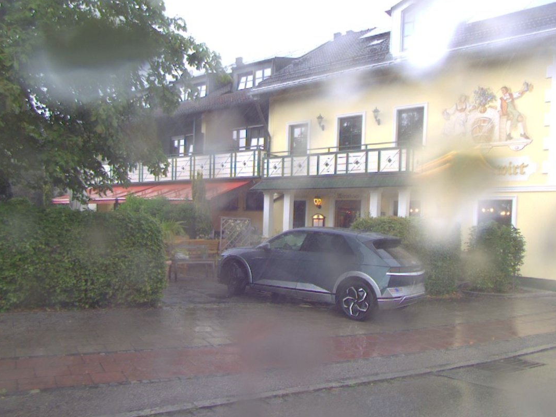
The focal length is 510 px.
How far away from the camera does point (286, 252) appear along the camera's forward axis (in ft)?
34.1

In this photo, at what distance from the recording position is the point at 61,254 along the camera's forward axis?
26.8 ft

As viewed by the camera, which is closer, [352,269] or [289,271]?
[352,269]

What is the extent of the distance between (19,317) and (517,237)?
40.4 feet

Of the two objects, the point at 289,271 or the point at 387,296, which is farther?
the point at 289,271

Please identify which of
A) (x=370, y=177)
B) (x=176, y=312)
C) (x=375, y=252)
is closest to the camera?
(x=176, y=312)

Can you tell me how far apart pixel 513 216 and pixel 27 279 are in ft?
42.8

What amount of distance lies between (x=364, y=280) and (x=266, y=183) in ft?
33.7

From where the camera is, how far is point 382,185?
17.7 m

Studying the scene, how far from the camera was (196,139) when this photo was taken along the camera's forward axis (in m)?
23.4

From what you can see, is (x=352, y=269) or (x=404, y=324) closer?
(x=404, y=324)

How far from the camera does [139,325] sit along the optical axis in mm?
8602

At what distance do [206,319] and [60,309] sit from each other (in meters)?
2.43

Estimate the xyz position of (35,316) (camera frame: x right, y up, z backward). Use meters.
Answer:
(-3.71, -1.58, -7.59)

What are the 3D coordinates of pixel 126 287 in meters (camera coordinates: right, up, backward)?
(-2.66, -1.34, -8.83)

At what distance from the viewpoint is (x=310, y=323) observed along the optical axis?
852 centimetres

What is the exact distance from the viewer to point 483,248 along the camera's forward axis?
536 inches

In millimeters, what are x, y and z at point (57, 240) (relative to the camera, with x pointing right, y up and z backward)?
(-3577, -503, -8164)

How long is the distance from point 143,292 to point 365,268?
13.1ft

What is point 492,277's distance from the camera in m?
14.4

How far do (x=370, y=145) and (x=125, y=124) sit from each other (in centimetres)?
959

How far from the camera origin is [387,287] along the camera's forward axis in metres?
9.16

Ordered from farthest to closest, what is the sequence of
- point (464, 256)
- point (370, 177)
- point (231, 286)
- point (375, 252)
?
point (370, 177)
point (464, 256)
point (231, 286)
point (375, 252)
